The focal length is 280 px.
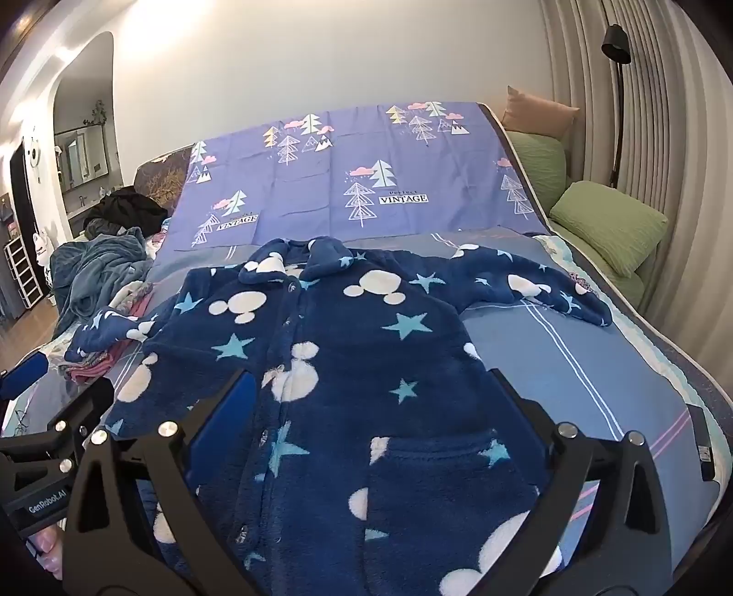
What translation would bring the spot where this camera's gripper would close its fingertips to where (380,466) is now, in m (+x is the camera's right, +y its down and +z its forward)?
(0.008, 0.086, 0.040)

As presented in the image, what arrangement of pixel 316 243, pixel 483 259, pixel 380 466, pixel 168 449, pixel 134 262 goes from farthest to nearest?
pixel 134 262 → pixel 316 243 → pixel 483 259 → pixel 380 466 → pixel 168 449

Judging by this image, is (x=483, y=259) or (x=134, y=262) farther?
(x=134, y=262)

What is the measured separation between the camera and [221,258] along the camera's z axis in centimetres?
69.9

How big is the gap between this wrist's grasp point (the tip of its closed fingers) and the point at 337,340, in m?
0.169

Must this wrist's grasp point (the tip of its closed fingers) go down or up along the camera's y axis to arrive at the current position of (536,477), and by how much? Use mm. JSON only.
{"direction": "down", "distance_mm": 18}

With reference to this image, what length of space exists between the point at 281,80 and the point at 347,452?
1499 millimetres

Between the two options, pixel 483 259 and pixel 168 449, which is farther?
pixel 483 259

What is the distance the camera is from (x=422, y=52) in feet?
3.217

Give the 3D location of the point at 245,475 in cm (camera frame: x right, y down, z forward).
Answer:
(-8.6, 13.0, 15.5)

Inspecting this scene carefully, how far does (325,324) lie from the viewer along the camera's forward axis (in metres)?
0.320

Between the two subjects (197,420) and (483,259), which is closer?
(197,420)

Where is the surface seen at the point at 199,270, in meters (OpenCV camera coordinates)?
(-0.290, -0.036, 0.424)

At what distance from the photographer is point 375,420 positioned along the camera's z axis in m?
0.207

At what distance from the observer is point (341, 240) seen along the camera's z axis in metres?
0.795

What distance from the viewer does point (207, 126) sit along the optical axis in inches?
44.11

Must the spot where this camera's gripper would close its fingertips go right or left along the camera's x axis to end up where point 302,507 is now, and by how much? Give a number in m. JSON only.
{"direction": "left", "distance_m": 0.044}

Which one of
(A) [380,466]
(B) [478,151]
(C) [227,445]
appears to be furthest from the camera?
(B) [478,151]

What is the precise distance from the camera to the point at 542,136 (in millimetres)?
987

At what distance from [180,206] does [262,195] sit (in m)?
0.448

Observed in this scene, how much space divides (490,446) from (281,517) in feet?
0.499

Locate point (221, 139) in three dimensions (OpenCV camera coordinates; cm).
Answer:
(-71.8, -75.3, 110.6)

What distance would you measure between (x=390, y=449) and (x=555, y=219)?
1.204m

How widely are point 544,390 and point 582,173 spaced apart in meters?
1.363

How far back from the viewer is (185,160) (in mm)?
1083

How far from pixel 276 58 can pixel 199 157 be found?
632 millimetres

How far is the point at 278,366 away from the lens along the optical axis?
0.840 ft
